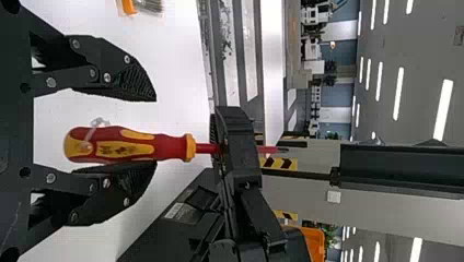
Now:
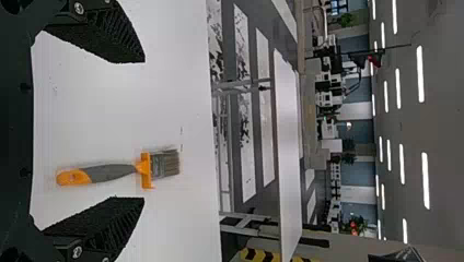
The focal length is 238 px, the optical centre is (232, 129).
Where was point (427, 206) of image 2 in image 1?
[395, 118]
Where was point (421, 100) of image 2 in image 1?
[409, 12]
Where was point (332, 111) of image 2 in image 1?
[316, 31]
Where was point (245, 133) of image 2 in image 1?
[227, 45]
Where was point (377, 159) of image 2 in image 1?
[356, 80]
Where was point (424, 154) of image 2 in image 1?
[401, 69]
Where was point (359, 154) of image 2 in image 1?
[340, 76]
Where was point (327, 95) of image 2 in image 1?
[313, 11]
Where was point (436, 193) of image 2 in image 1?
[405, 105]
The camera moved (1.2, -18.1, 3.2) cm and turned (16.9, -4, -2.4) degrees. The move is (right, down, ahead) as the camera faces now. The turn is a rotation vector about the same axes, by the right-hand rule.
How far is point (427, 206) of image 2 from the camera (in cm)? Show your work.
In image 1: (395, 118)
Lens distortion: small
With the camera's turn undone = (395, 118) rotated by (-16.9, 4, 2.4) degrees = (426, 199)
Shift in y = 199 − 206 = -7 px, too small to triangulate
Depth ≈ 514.6 cm
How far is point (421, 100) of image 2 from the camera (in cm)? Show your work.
In image 1: (409, 12)
Lens distortion: small
With the camera's turn undone = (409, 12) rotated by (-16.9, 4, 2.4) degrees = (422, 94)
Shift in y = 94 − 100 = -6 px, too small to triangulate
Depth ≈ 521.2 cm
